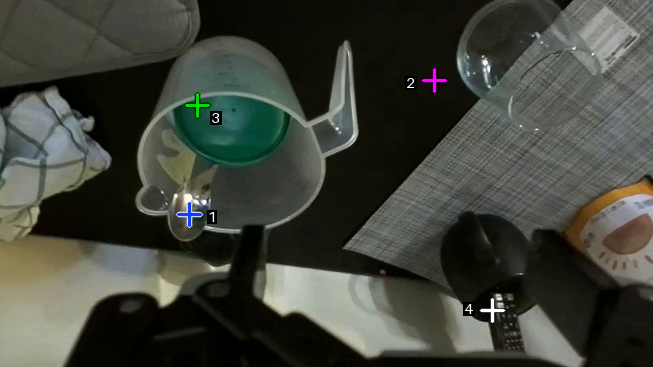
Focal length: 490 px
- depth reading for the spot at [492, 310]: 55.3 centimetres
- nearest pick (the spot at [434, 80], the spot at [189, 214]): The spot at [189, 214]
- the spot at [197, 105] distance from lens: 35.0 centimetres
